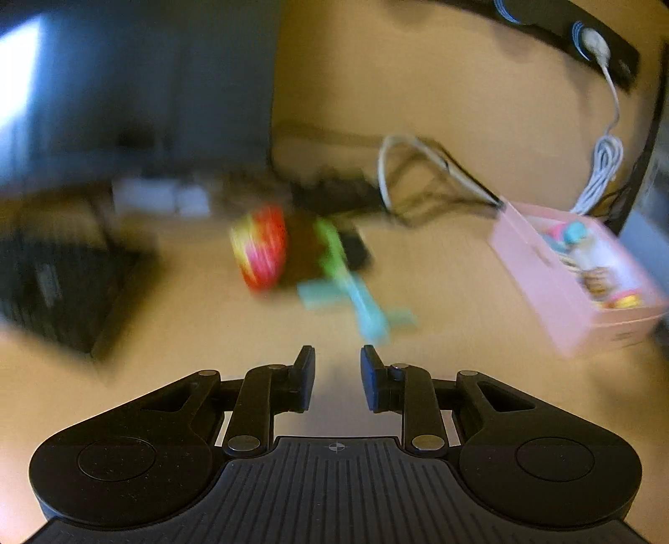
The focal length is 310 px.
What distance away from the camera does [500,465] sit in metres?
0.050

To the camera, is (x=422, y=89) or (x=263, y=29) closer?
(x=263, y=29)

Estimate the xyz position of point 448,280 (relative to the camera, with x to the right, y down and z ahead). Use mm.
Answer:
(118, 5, 317)

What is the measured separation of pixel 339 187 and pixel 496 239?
0.706 ft

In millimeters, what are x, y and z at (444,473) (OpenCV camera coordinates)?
(22, 40, 51)

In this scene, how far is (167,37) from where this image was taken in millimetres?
188

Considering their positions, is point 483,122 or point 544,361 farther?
point 483,122

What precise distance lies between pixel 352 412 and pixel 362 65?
1.229 ft

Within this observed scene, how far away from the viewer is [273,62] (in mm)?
211

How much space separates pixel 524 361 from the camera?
0.788 ft

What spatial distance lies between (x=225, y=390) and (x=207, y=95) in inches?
9.95

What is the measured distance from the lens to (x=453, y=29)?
277 mm

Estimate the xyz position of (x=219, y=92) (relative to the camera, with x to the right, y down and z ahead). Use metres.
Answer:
(-0.102, -0.160, 0.225)

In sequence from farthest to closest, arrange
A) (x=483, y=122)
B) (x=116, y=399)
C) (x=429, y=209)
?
(x=429, y=209) > (x=483, y=122) > (x=116, y=399)

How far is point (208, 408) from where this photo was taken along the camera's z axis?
76mm

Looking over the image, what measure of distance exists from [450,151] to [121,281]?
41.9 cm

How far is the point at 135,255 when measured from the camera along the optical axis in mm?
245

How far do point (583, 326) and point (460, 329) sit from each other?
12.4 cm

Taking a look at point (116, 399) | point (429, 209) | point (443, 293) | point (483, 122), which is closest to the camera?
point (116, 399)

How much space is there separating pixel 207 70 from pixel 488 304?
351 millimetres

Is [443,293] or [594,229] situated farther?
[594,229]

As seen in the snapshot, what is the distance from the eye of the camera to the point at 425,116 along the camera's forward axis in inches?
14.19

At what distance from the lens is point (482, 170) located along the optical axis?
0.402m
